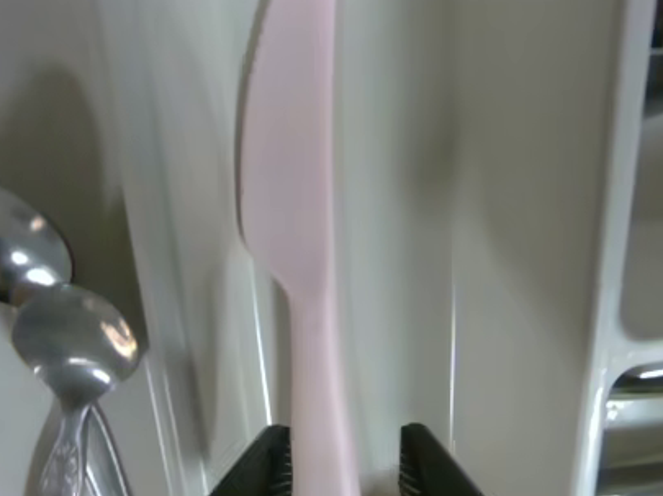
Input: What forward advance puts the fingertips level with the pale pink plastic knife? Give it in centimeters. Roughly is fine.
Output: 6
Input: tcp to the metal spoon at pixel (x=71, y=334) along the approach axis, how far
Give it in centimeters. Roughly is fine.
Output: 3
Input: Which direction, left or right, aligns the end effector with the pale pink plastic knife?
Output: left
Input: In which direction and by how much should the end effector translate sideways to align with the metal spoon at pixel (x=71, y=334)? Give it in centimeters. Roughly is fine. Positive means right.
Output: -6
